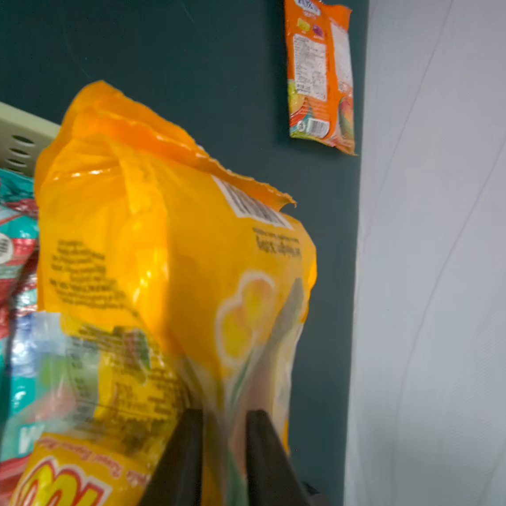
Relative to the end effector, the yellow packet near (161, 238) falls on the left.
The vertical component of the yellow packet near (161, 238)'s offset from the gripper axis, in the wrist image, is 5.7 cm up.
Projected onto the approach axis, the distance from the fingertips to the yellow packet near (161, 238) comes to 0.9 cm.
